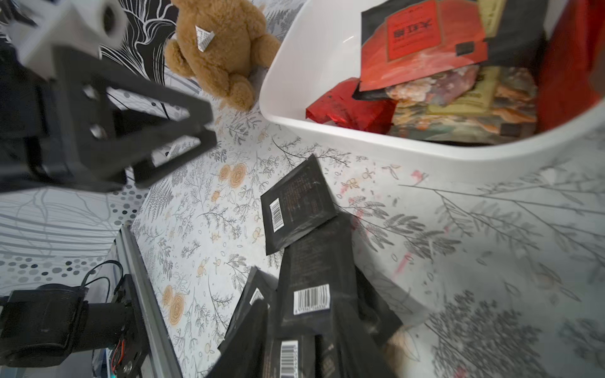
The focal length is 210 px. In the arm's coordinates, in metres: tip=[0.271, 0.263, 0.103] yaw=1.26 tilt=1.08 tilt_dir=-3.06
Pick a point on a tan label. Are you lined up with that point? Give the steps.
Tan label: at (492, 19)
Where the gripper would land if lowered straight down: (369, 311)
Gap right in the image ≈ 0.122 m
Gap up in the image ≈ 0.160 m
Image right, in the arm's axes = (cos(yaw), sin(yaw)) = (cos(1.26), sin(1.26)) = (0.306, 0.952)
Image up, in the arm's axes = (-sin(yaw), cos(yaw)) = (-0.952, 0.306)
Move = gap right × image right + gap up × image up = 0.122 × (0.306, 0.952) + 0.160 × (-0.952, 0.306) = (-0.115, 0.165) m
Target = tip + move = (0.271, 0.263) + (-0.115, 0.165) = (0.156, 0.428) m
Distance to move = √((-0.115)² + 0.165²) = 0.201 m
Lined up (within 0.02 m)? 0.201 ≥ 0.02, so no
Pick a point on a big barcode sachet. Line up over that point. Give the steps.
Big barcode sachet: at (297, 203)
Where the gripper would land if lowered straight down: (369, 311)
Gap right in the image ≈ -0.061 m
Gap up in the image ≈ 0.094 m
Image right, in the arm's axes = (cos(yaw), sin(yaw)) = (cos(1.26), sin(1.26)) = (0.306, 0.952)
Image up, in the arm's axes = (-sin(yaw), cos(yaw)) = (-0.952, 0.306)
Move = gap right × image right + gap up × image up = -0.061 × (0.306, 0.952) + 0.094 × (-0.952, 0.306) = (-0.108, -0.029) m
Target = tip + move = (0.271, 0.263) + (-0.108, -0.029) = (0.163, 0.234) m
Distance to move = √((-0.108)² + (-0.029)²) = 0.112 m
Lined up already (within 0.02 m)? 0.112 ≥ 0.02, so no
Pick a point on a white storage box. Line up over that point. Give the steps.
White storage box: at (316, 60)
Where the gripper would land if lowered straight down: (369, 311)
Gap right in the image ≈ -0.018 m
Gap up in the image ≈ 0.255 m
Image right, in the arm's axes = (cos(yaw), sin(yaw)) = (cos(1.26), sin(1.26)) = (0.306, 0.952)
Image up, in the arm's axes = (-sin(yaw), cos(yaw)) = (-0.952, 0.306)
Move = gap right × image right + gap up × image up = -0.018 × (0.306, 0.952) + 0.255 × (-0.952, 0.306) = (-0.248, 0.061) m
Target = tip + move = (0.271, 0.263) + (-0.248, 0.061) = (0.023, 0.324) m
Distance to move = √((-0.248)² + 0.061²) = 0.255 m
Lined up already (within 0.02 m)? 0.255 ≥ 0.02, so no
